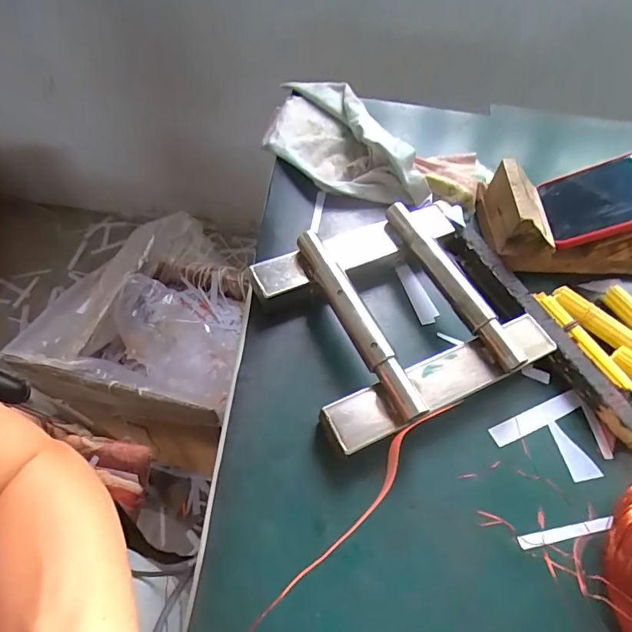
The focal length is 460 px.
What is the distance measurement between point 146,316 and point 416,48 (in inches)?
23.94

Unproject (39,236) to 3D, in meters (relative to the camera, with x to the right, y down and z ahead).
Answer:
(-0.769, -0.221, 1.279)

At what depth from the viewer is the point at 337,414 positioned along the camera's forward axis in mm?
326

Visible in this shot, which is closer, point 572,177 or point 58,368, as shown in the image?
point 572,177

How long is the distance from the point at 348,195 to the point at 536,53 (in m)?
0.759

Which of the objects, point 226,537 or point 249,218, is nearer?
point 226,537

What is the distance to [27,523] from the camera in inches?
9.37

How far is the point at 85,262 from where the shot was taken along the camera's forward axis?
1.189m

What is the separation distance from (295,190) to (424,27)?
34.8cm

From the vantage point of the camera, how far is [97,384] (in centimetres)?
64.9

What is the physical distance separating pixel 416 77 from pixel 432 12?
12.9 centimetres

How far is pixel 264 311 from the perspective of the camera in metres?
0.404

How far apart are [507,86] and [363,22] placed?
0.669 m

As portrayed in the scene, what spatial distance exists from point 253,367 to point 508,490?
209 millimetres

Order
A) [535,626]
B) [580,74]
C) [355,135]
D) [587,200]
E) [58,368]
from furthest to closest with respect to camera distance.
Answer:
[580,74] > [58,368] > [355,135] > [587,200] > [535,626]

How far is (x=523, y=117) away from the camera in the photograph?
3.573 ft

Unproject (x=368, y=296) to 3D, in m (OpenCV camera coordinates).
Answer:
(0.049, -0.018, 0.430)

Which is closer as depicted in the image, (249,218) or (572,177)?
(572,177)

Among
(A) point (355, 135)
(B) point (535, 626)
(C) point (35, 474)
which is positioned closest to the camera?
(C) point (35, 474)

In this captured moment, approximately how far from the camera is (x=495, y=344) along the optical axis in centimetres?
36.1

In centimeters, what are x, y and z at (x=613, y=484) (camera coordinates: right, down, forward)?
(22.3, 12.6, 34.4)

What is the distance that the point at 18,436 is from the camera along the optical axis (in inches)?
10.51

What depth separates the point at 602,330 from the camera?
0.407 metres
